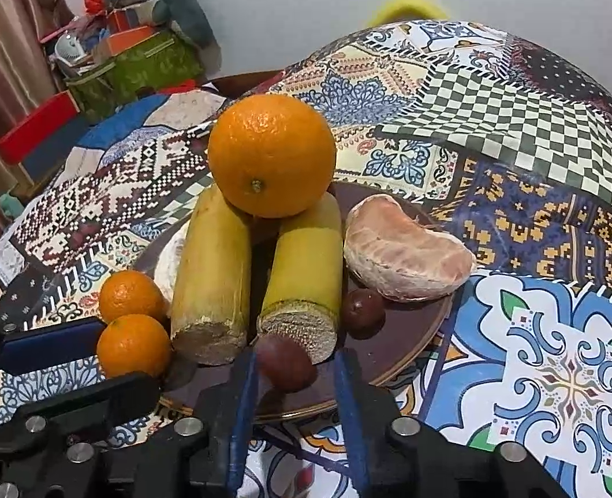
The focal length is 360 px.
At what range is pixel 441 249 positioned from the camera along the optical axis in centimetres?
16.1

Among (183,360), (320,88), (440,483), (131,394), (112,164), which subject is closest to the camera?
(440,483)

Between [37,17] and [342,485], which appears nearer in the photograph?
[342,485]

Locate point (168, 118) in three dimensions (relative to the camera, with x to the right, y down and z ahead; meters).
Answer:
(-0.359, -0.351, 0.857)

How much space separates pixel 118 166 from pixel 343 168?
225 mm

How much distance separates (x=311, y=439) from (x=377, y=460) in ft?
0.24

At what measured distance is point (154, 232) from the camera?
25.3 cm

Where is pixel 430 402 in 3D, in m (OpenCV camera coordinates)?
(0.053, 0.064, 0.134)

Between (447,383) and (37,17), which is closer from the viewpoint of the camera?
(447,383)

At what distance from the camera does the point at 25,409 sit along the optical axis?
75mm

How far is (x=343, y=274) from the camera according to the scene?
0.603 feet

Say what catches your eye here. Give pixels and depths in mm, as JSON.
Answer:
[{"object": "mandarin", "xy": [133, 344], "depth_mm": 129}, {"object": "brown plate", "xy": [424, 335], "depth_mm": 138}, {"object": "dark passion fruit", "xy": [286, 361], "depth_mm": 131}, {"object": "big orange", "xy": [271, 153], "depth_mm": 159}]

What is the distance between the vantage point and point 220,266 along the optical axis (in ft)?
0.53

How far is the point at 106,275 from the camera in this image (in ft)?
0.77

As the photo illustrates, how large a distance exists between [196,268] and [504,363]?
0.15 m

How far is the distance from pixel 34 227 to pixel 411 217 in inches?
16.14

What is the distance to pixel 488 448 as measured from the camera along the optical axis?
11.2cm

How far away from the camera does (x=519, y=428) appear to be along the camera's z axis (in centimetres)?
11.3
